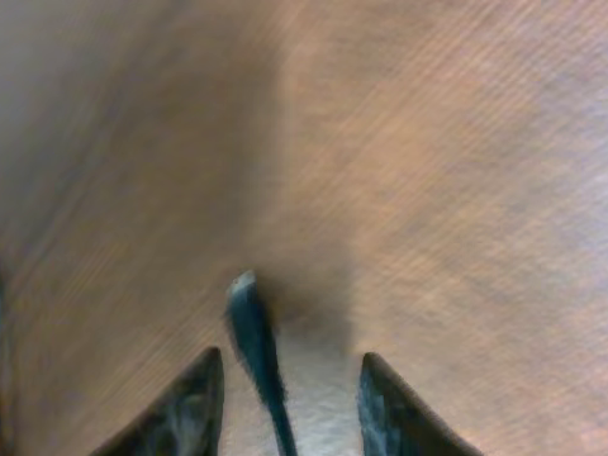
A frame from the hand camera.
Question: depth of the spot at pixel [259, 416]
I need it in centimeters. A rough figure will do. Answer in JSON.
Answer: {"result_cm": 16}

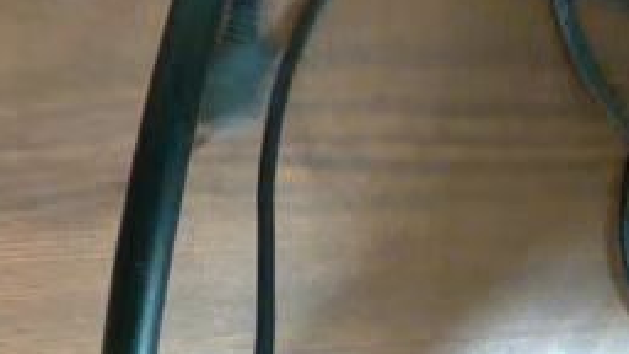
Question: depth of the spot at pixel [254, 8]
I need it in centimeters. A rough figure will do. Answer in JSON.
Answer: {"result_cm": 29}

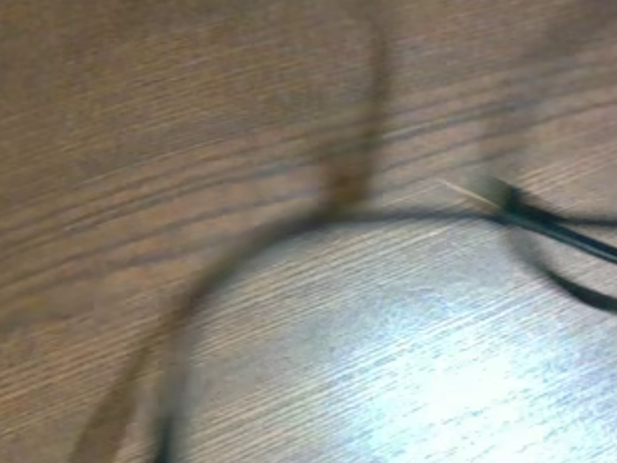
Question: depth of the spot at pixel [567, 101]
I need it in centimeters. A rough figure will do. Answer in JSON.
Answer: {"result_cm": 34}

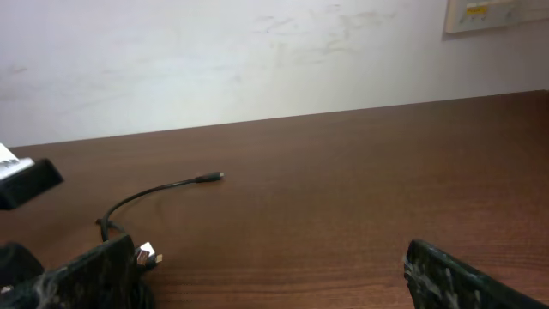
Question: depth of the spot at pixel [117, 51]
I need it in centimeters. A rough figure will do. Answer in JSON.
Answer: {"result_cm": 56}

